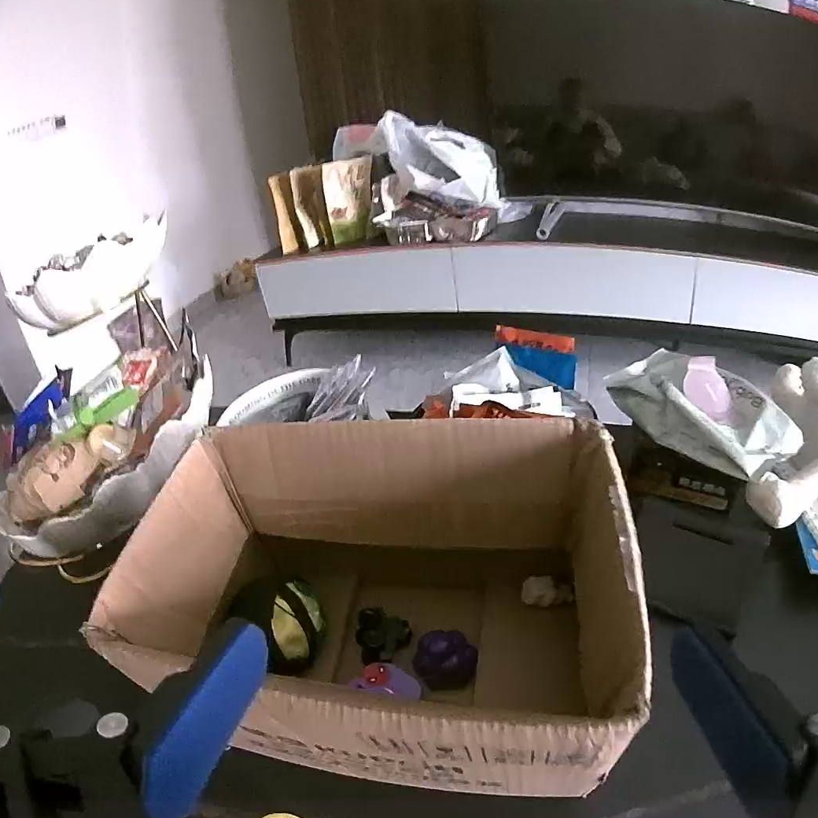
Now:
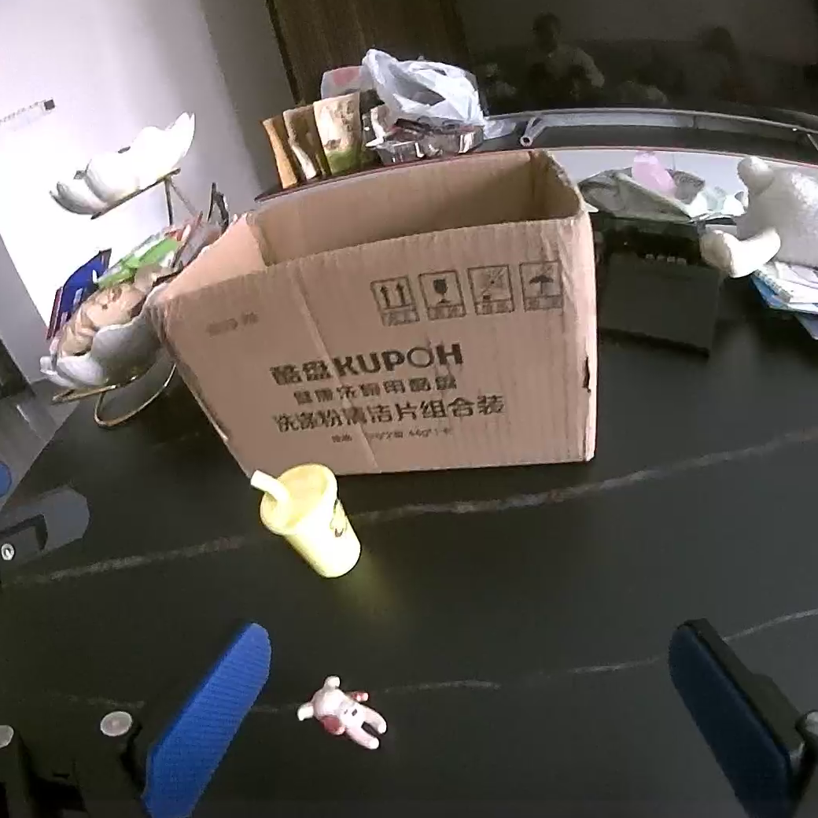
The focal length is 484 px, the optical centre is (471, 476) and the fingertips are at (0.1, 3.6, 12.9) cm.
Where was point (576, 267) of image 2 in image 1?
[618, 747]
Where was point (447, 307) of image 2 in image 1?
[450, 756]
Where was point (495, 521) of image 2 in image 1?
out of view
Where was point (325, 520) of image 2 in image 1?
out of view
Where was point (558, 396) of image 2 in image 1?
[566, 783]
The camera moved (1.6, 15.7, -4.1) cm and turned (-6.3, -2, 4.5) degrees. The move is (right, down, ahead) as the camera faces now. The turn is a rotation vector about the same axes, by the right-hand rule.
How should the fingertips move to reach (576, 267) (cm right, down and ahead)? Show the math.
Match in image 1: (618, 747)
Lens distortion: too large to triangulate
Depth ~ 18.5 cm
Right of the camera ~ 4.4 cm
Down from the camera ~ -8.7 cm
Offset = (right, down, depth) - fingertips = (4.4, -8.7, 18.5) - (0.1, 3.6, 12.9) = (4.3, -12.3, 5.6) cm
Between the fingers? no
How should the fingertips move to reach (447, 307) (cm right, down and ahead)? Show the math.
Match in image 1: (450, 756)
Lens distortion: too large to triangulate
Depth ~ 20.3 cm
Right of the camera ~ -1.1 cm
Down from the camera ~ -7.4 cm
Offset = (right, down, depth) - fingertips = (-1.1, -7.4, 20.3) - (0.1, 3.6, 12.9) = (-1.2, -11.0, 7.4) cm
Between the fingers? no
